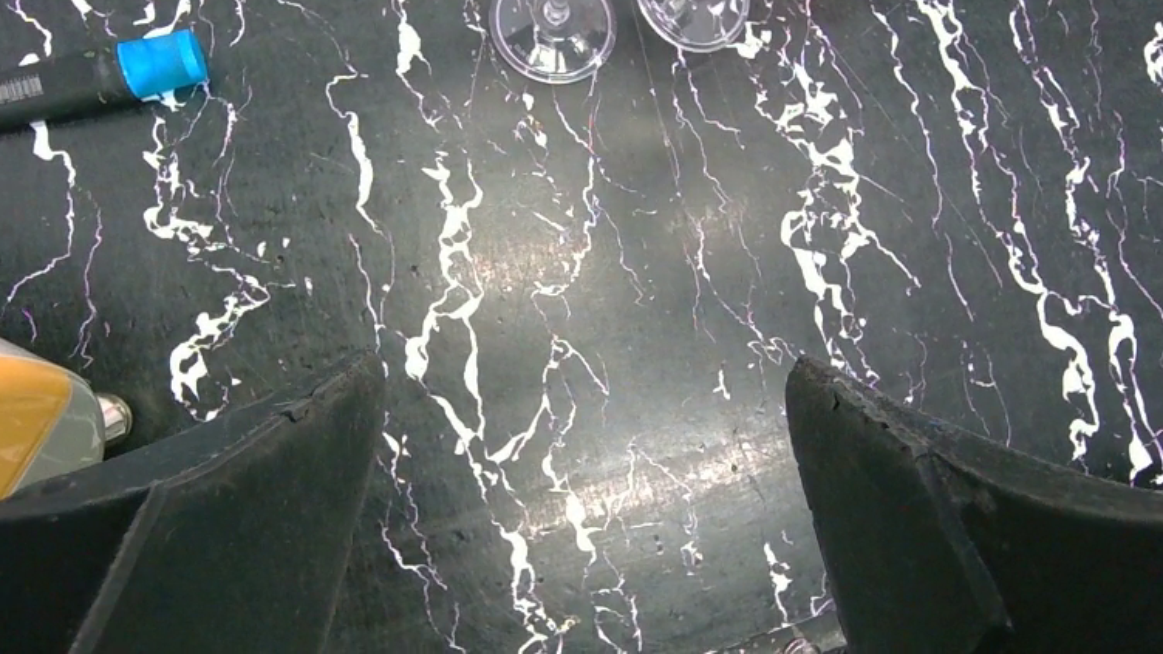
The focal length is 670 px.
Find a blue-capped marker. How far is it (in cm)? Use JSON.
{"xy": [75, 85], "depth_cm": 30.6}
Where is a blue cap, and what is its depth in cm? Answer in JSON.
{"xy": [161, 62], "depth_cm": 31.2}
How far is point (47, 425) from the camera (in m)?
0.216
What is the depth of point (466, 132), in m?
0.351
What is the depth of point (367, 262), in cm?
33.5
